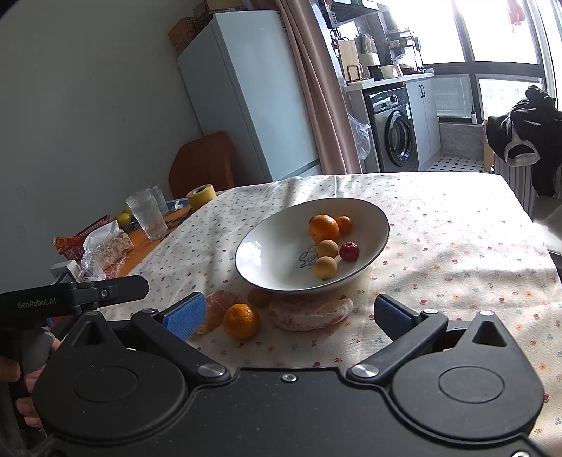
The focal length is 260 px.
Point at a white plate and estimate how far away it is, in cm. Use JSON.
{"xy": [267, 246], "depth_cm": 38.5}
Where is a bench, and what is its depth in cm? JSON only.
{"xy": [457, 246], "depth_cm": 27.7}
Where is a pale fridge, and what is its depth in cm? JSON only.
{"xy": [246, 91], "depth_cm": 100.4}
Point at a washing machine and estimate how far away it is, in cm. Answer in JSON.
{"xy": [399, 135], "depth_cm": 176.0}
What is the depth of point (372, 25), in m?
2.061
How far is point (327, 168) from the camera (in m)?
1.353
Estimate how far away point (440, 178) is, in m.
0.447
